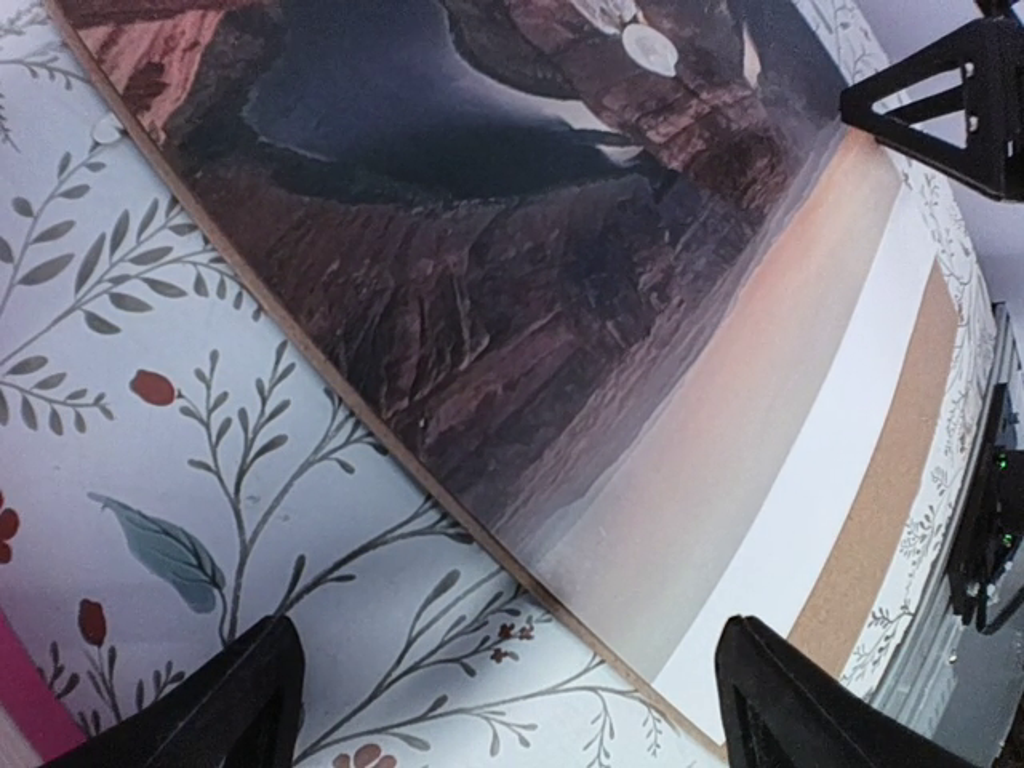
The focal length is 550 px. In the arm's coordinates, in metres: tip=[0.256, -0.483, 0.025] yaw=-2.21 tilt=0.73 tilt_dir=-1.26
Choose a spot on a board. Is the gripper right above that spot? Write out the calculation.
Board: at (581, 272)
Where the gripper would land: (464, 622)
Error right in the image ≈ 0.031 m
Error up in the image ≈ 0.081 m
Image right, in the arm's axes = (cos(yaw), sin(yaw)) = (cos(-2.21), sin(-2.21)) = (-0.597, -0.803)
Image up, in the arm's axes = (-sin(yaw), cos(yaw)) = (0.803, -0.597)
Move = error right × image right + error up × image up = 0.031 × (-0.597, -0.803) + 0.081 × (0.803, -0.597) = (0.047, -0.073) m
New position = tip + move = (0.256, -0.483) + (0.047, -0.073) = (0.303, -0.556) m
Distance to move = √(0.047² + (-0.073)²) = 0.087 m
Lined up (within 0.02 m)? 0.087 ≥ 0.02, so no
